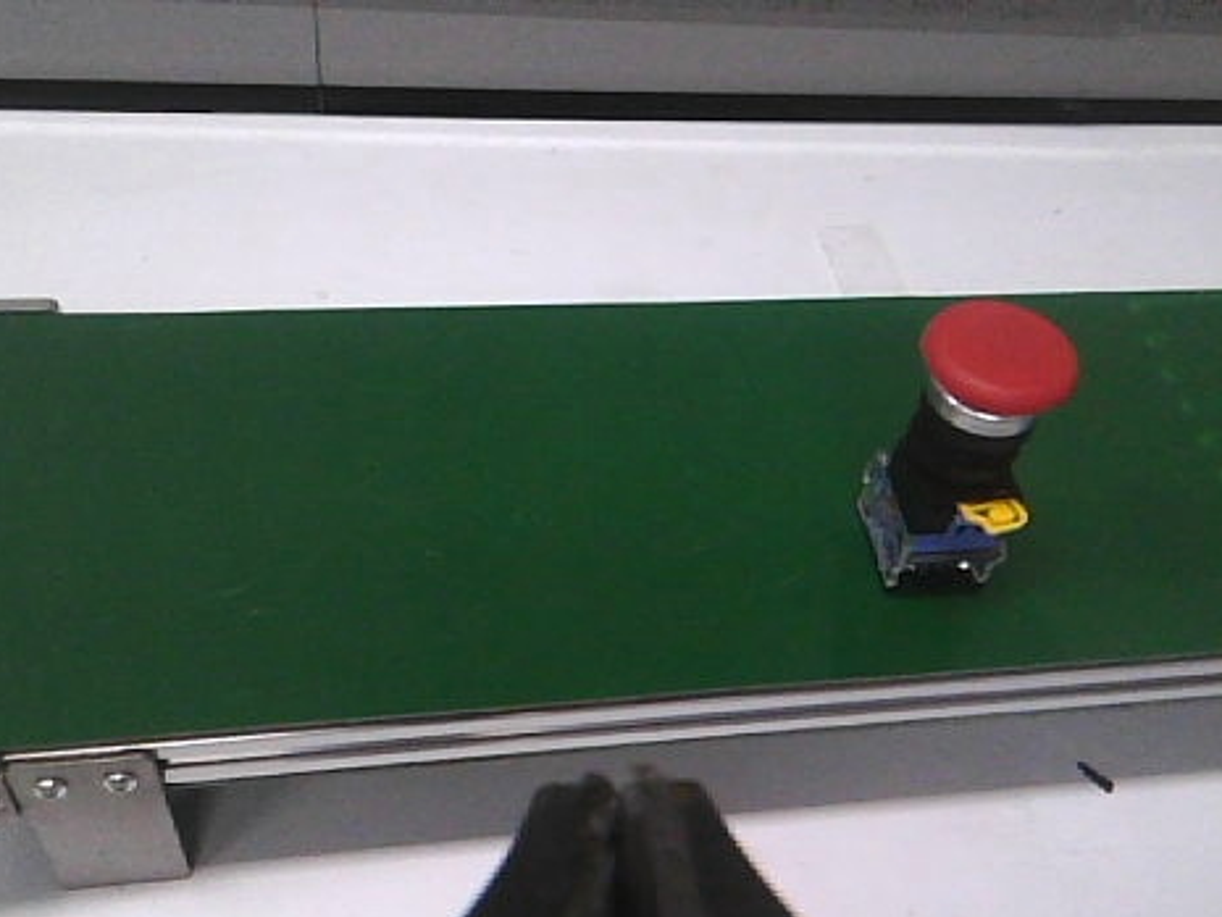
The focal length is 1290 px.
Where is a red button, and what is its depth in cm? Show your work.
Pixel: (997, 356)
Endpoints: (926, 357), (1078, 357)
Size in pixels = 1078 - 926 = 152 px
Real size ~ 3.7 cm
Distance = focal length * real size / size in pixels = 1290 * 3.7 / 152 = 31.4 cm
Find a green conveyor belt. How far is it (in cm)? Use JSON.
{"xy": [64, 526], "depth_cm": 34.2}
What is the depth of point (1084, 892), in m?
0.389
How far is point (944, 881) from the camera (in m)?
0.386
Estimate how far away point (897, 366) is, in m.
0.415
